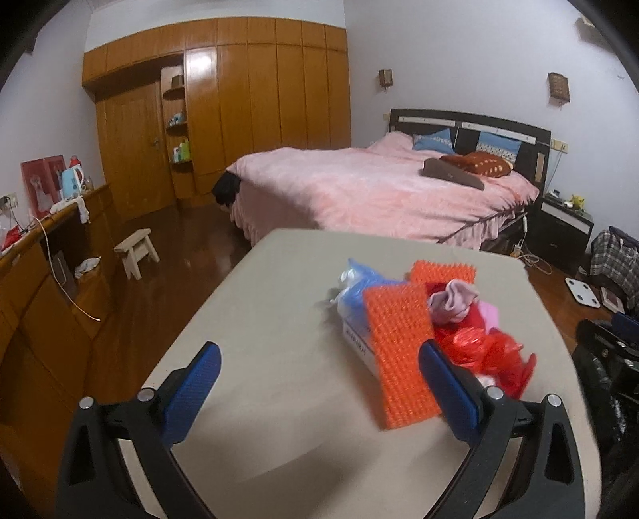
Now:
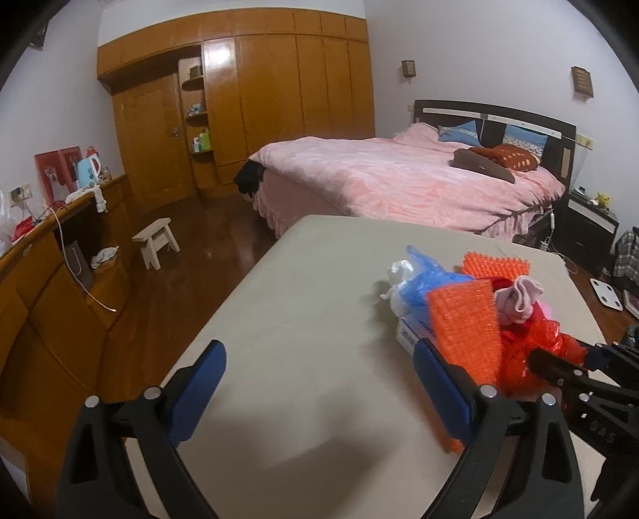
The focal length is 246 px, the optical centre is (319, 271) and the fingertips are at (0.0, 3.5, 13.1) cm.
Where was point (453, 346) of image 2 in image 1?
[387, 344]
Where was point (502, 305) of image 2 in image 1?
[436, 307]
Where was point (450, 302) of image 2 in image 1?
[383, 304]
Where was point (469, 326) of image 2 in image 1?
[402, 326]
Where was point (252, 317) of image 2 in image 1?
[220, 325]
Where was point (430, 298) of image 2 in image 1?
[365, 302]
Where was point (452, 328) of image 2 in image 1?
[385, 328]
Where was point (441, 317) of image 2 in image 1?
[375, 318]
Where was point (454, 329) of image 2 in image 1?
[387, 328]
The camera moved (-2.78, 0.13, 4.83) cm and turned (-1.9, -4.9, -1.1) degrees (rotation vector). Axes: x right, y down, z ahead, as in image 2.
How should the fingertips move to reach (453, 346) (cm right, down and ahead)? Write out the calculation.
Match in image 1: (387, 344)
Lens distortion: too large to triangulate
Depth: about 14.9 cm
Right of the camera: about 9.5 cm
Down from the camera: about 5.3 cm
Offset = (right, down, depth) - fingertips = (9.5, 5.3, 14.9) - (0.0, 3.5, 13.1) = (9.5, 1.8, 1.8) cm
Between the fingers? no
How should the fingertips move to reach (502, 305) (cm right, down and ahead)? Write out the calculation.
Match in image 1: (436, 307)
Lens distortion: too large to triangulate
Depth: about 18.7 cm
Right of the camera: about 17.6 cm
Down from the camera: about 3.2 cm
Offset = (right, down, depth) - fingertips = (17.6, 3.2, 18.7) - (0.0, 3.5, 13.1) = (17.6, -0.3, 5.6) cm
Between the fingers? no
